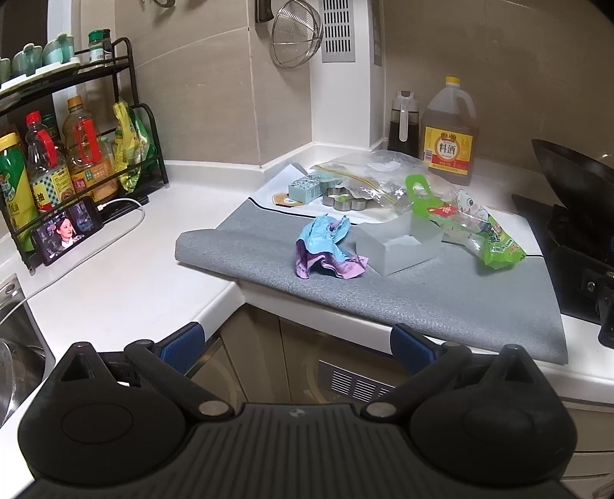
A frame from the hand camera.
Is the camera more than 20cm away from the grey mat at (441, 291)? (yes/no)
Yes

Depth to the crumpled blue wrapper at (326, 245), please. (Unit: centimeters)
30.0

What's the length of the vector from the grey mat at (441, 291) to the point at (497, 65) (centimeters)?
65.1

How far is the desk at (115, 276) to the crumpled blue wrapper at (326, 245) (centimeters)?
32.3

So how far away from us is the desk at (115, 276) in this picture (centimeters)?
37.1

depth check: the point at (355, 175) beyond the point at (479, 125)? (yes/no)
No

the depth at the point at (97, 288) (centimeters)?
35.1

